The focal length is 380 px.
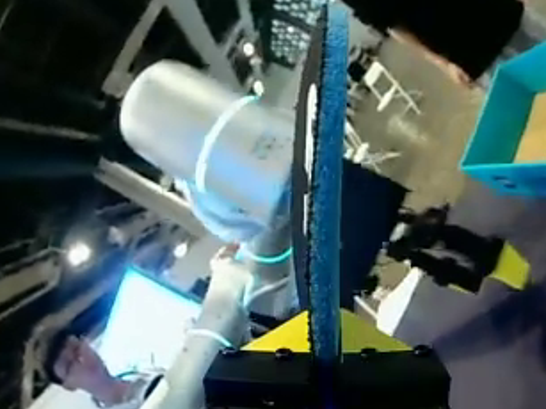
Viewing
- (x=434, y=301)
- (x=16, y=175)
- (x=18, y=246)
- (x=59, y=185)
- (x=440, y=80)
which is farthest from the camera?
(x=59, y=185)

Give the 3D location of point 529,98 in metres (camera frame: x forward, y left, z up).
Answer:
(0.764, -0.646, 0.264)

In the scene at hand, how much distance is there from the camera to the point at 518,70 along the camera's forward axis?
71.6 cm

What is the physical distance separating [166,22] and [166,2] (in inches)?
18.47

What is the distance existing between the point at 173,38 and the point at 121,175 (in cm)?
278.8

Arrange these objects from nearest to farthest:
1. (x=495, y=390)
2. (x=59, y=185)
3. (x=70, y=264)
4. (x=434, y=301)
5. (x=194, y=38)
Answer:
(x=495, y=390)
(x=434, y=301)
(x=59, y=185)
(x=70, y=264)
(x=194, y=38)

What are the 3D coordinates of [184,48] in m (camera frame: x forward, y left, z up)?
(6.954, 1.874, 3.068)

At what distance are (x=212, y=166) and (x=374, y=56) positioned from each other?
24.273ft

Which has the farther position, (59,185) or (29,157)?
(59,185)

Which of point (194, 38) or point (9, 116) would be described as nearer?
point (9, 116)

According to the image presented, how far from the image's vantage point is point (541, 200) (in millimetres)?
628

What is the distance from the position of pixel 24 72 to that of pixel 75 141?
187.4 centimetres

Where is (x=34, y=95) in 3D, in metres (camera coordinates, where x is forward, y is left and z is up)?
(4.368, 3.440, 1.425)

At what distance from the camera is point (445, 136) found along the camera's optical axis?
320.7cm

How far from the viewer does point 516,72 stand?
0.726 m

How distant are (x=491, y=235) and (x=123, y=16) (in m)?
6.176

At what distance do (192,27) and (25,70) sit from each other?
3.791 metres

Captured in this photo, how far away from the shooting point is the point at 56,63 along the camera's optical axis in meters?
4.451

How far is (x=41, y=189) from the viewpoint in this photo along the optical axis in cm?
535.8

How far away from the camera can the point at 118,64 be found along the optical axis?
5.739m

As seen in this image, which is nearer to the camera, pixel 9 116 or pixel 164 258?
pixel 9 116

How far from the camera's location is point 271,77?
7512 millimetres

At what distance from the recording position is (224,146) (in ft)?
0.981
